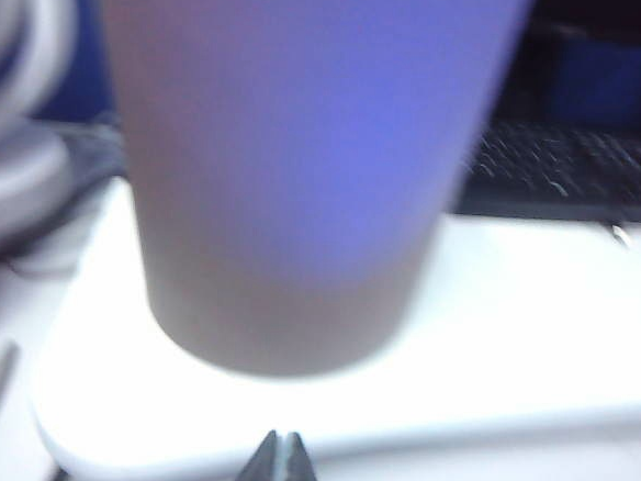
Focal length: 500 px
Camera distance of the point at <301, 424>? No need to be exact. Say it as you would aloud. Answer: two hundred forty millimetres
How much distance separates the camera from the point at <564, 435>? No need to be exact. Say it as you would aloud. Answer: two hundred ninety-eight millimetres
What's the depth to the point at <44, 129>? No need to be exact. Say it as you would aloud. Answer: four hundred sixty-six millimetres
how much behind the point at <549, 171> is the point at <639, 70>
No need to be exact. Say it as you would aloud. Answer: one hundred sixty-three millimetres
